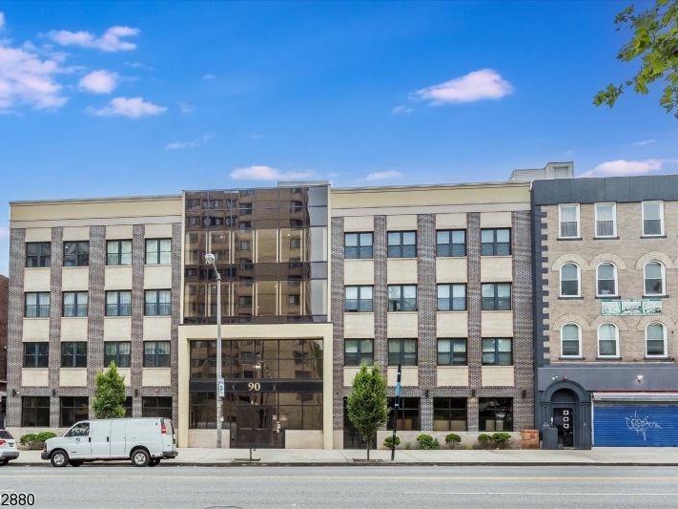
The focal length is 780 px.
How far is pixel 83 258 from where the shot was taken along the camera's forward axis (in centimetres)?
4203

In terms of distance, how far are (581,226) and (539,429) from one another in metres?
10.1

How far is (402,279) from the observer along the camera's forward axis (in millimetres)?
39386

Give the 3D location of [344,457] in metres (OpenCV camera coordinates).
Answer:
(0.24, 8.41, 32.19)

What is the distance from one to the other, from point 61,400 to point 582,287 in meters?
27.5

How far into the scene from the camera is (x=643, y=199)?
37.8 meters

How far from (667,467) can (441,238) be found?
51.2 ft

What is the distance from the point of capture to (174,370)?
40.3 metres

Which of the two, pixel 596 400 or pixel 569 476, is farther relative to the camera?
pixel 596 400

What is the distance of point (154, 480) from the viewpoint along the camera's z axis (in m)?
21.8

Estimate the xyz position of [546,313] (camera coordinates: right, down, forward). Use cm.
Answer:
(1023, 291, 3811)

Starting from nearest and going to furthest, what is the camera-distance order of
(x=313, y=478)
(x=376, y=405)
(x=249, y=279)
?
(x=313, y=478) → (x=376, y=405) → (x=249, y=279)

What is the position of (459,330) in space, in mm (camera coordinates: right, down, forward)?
(6016, 3819, 38837)

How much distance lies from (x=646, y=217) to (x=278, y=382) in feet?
65.2

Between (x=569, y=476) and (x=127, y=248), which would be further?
(x=127, y=248)

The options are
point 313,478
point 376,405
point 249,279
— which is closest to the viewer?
point 313,478

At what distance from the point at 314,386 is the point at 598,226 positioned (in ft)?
53.1

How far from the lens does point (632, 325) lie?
37440mm

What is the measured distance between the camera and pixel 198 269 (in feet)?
133

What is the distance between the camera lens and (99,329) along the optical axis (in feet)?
135

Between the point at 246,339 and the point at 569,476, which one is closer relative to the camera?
the point at 569,476

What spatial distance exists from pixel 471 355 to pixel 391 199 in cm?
887

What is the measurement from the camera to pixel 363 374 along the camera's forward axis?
34.3 m
